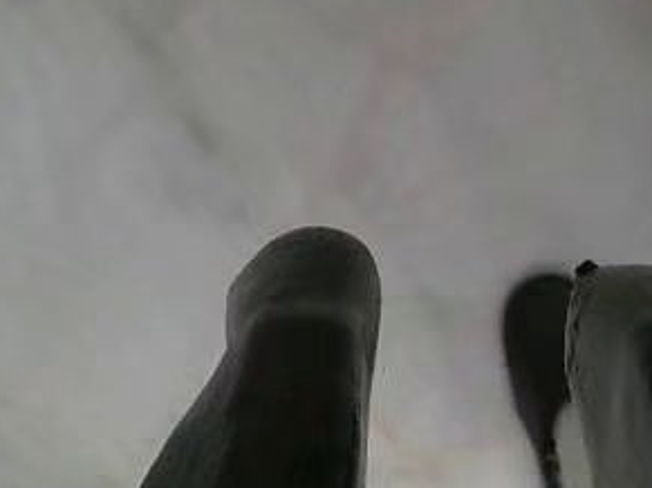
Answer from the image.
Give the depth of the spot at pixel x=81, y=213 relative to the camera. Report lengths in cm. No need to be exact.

67 cm

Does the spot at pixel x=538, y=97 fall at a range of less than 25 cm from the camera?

no

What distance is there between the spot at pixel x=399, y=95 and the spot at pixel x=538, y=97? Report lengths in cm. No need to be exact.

10 cm

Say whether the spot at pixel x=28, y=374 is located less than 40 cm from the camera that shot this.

no

